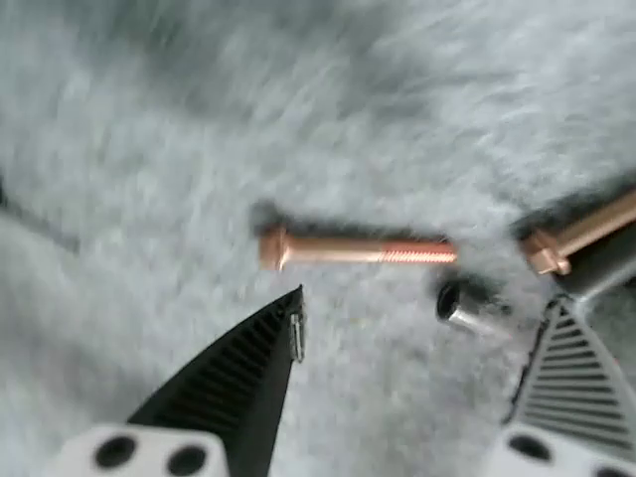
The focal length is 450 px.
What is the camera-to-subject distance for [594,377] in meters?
0.090

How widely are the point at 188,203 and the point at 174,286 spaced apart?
39mm

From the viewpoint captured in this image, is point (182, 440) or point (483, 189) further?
point (483, 189)

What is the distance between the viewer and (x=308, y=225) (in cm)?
18.4

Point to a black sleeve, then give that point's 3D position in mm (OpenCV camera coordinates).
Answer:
(467, 303), at (64, 28, 193)

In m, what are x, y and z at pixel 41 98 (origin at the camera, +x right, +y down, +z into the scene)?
(-0.102, -0.052, 0.166)

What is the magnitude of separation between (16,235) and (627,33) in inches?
9.69

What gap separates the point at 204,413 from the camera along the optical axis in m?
0.086

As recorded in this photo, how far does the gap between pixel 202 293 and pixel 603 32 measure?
182 mm

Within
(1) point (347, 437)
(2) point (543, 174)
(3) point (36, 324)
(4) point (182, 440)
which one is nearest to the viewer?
(4) point (182, 440)

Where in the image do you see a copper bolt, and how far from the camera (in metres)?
[358,249], 0.185 metres

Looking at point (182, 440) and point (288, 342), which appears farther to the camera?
point (288, 342)

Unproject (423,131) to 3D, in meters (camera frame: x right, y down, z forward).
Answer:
(0.040, -0.040, 0.168)

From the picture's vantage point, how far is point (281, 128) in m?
0.169

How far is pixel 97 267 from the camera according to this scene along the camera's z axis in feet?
0.628

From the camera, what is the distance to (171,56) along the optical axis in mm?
160

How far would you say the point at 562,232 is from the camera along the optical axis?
0.181 metres

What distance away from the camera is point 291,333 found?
122 mm

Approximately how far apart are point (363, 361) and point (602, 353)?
0.427 ft
